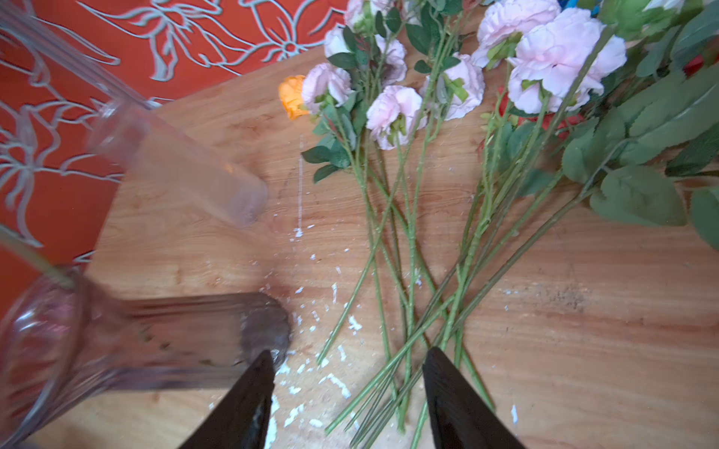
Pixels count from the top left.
1. Is it wrong to say that the orange bloom sits right of the vase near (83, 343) from the camera's point of view?
no
2. If pixel rows were numbered from the bottom of the photo upward, which of the vase or the orange bloom would sit on a lower-numbered row?
the vase
3. If the vase got shoved toward the pale pink sheaf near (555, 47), would it move to the right from the camera's view?
yes
4. If the orange bloom and the pale pink sheaf were lined up directly in front of the lens without changing how far each is from it, which would stay fully visible, the pale pink sheaf or the orange bloom?
the pale pink sheaf
5. If you had to nudge the pale pink sheaf out of the gripper's reach, which direction, left or right, in the camera frame would you nudge it?
right
6. Suppose both were swapped for identical balls at the same spots. Which ball would appear larger, the orange bloom or the pale pink sheaf?
the pale pink sheaf
